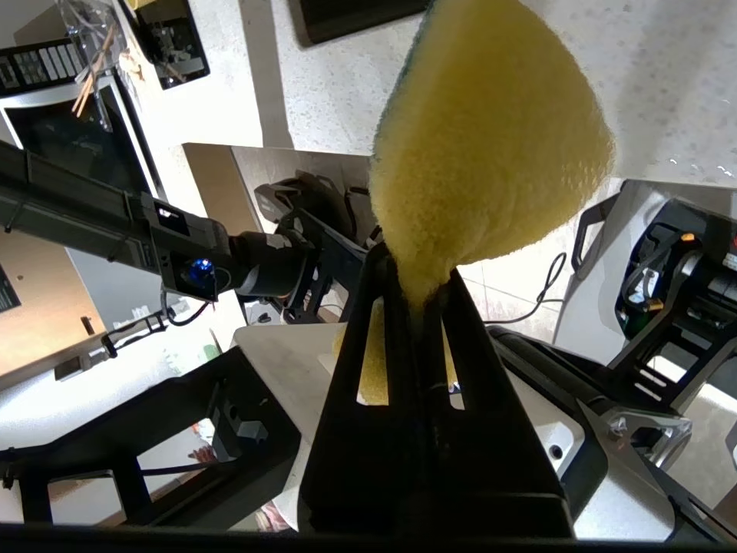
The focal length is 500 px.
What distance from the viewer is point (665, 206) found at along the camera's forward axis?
2.915ft

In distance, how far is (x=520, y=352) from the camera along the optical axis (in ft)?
1.801

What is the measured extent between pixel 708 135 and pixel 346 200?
2.186m

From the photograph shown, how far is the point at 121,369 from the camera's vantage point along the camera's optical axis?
3.272 m

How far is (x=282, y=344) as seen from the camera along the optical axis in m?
0.350

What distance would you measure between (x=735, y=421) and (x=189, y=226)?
3.524 ft

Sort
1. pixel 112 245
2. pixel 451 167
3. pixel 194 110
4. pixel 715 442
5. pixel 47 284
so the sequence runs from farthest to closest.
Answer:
pixel 47 284 > pixel 715 442 > pixel 194 110 > pixel 112 245 > pixel 451 167

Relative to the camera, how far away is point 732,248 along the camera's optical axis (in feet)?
2.680

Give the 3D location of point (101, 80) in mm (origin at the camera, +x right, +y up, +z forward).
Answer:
(-667, 490, 1223)

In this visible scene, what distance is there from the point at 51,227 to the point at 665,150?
492 millimetres

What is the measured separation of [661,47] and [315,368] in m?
0.261

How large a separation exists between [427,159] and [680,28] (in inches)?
6.99

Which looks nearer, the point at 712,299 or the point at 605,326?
the point at 712,299

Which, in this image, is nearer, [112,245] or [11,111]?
[112,245]

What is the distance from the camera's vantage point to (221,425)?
31.0cm

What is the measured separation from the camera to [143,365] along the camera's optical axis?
3.342 metres

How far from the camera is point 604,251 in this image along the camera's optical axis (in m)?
1.022

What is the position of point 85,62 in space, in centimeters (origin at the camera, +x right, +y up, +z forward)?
(-67.5, 51.0, 116.6)

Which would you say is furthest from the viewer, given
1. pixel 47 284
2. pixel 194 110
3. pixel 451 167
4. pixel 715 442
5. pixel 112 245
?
pixel 47 284

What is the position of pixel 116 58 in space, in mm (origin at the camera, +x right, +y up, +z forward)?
(-571, 493, 1108)

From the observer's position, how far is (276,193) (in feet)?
8.139

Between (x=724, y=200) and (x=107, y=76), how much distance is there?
4.413 ft

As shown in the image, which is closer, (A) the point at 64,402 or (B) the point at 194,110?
(B) the point at 194,110
